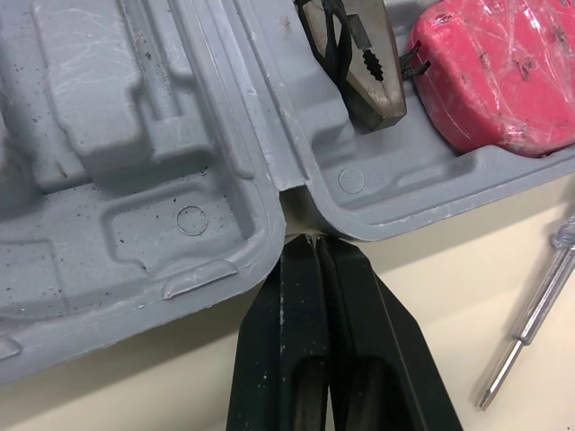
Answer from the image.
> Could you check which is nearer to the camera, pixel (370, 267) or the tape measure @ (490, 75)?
pixel (370, 267)
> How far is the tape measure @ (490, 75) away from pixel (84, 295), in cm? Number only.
12
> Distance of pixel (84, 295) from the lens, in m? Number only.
0.08
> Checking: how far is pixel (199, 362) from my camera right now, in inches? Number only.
4
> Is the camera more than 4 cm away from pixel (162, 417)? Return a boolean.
True
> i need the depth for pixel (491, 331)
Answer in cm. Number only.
11
